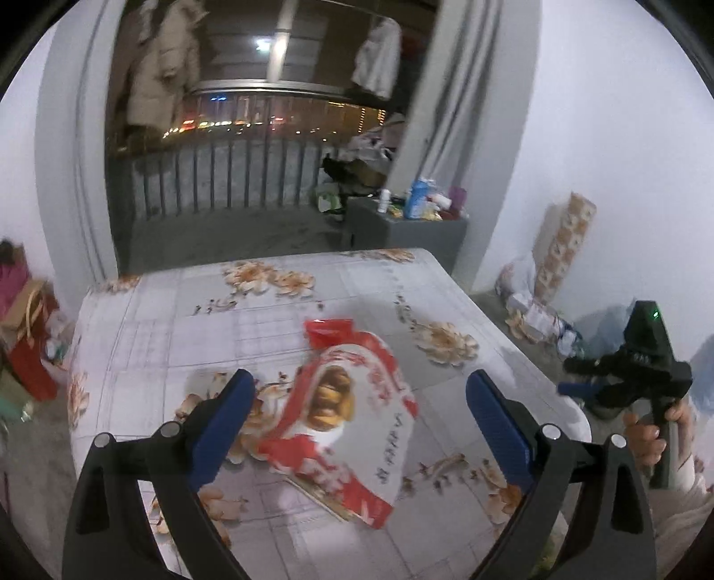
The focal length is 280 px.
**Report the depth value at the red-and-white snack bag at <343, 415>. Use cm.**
20.1 centimeters

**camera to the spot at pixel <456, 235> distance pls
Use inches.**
53.5 inches

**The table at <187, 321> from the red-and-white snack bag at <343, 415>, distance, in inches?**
11.9 inches

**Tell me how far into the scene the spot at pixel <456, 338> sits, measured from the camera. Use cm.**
44.0 centimeters

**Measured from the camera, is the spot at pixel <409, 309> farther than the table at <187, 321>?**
Yes

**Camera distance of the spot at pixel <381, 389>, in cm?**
23.8 centimeters

